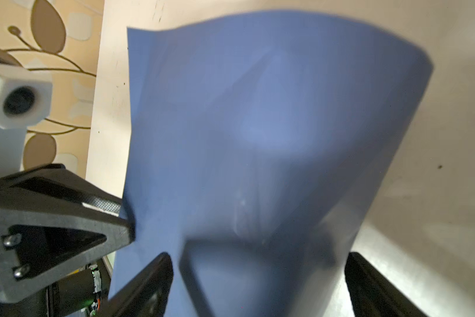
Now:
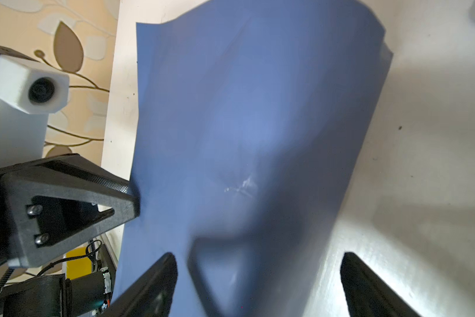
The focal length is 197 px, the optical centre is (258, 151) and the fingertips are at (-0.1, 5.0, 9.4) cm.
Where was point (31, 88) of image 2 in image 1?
[7, 100]
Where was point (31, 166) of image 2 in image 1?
[7, 187]
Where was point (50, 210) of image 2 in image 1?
[31, 238]
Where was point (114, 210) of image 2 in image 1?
[106, 236]
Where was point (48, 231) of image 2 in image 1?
[29, 261]
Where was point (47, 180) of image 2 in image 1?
[26, 206]
